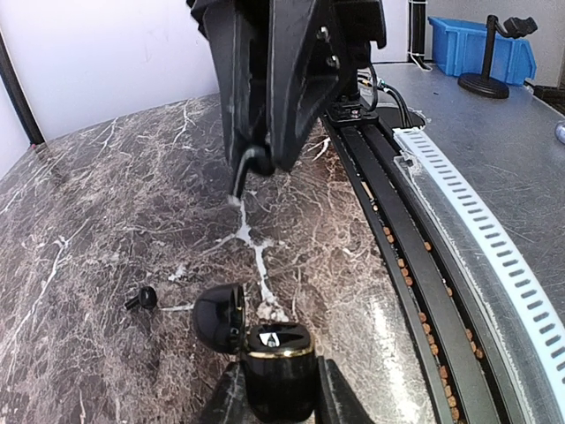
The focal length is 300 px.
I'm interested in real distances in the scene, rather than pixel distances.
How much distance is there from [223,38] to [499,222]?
0.274 meters

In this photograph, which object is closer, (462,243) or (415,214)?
(462,243)

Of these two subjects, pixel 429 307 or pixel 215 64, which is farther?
pixel 429 307

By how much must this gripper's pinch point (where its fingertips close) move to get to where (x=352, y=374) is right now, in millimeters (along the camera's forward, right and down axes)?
(75, 46, 46)

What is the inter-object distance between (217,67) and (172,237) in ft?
0.639

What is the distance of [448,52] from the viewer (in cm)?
50.0

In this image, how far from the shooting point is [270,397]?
74 millimetres

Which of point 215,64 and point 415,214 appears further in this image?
point 415,214

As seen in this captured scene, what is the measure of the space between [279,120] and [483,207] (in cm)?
24.5

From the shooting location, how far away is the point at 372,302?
20.4 cm

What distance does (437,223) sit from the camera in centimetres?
24.3

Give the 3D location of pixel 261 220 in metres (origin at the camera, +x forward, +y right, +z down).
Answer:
(0.282, -0.013, 0.006)

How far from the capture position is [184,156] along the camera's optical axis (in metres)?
0.395

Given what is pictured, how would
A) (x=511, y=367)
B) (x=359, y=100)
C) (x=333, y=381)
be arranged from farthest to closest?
1. (x=359, y=100)
2. (x=511, y=367)
3. (x=333, y=381)

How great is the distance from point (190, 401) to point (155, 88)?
2.177 feet

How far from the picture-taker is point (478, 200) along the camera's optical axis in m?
0.258

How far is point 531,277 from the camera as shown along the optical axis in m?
0.184

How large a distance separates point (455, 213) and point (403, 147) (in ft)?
0.387

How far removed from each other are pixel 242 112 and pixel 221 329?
0.084 meters

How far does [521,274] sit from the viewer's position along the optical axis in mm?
189

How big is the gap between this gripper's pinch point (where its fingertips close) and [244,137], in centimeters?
9.1

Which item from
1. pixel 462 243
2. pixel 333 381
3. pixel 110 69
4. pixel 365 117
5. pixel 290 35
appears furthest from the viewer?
pixel 110 69

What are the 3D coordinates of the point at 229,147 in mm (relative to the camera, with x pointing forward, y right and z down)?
(124, -19, -27)

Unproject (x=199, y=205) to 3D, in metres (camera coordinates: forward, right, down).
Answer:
(0.312, -0.080, -0.008)

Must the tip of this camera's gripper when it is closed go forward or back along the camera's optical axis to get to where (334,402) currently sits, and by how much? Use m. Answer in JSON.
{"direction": "back", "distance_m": 0.028}

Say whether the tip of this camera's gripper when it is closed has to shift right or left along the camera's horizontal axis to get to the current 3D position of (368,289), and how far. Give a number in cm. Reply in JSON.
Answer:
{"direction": "right", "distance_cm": 6.7}

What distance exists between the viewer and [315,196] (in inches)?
11.74
